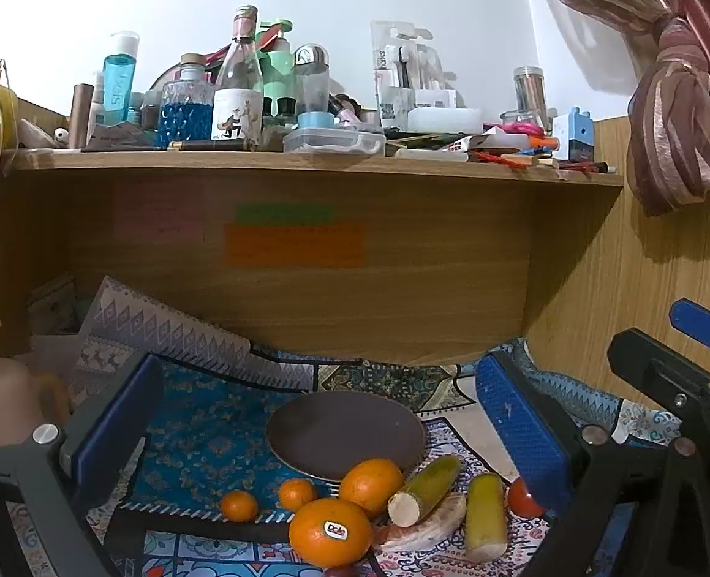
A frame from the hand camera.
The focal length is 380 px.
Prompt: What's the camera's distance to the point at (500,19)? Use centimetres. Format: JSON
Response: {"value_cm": 53.4}

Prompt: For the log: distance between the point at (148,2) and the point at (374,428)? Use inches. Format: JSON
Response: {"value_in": 28.6}

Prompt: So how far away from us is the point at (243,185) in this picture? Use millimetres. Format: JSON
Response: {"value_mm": 497}

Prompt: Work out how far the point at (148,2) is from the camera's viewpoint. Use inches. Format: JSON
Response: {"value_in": 15.7}

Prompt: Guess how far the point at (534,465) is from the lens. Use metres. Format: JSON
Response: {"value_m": 0.077}

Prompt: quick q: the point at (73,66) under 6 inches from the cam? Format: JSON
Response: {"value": false}

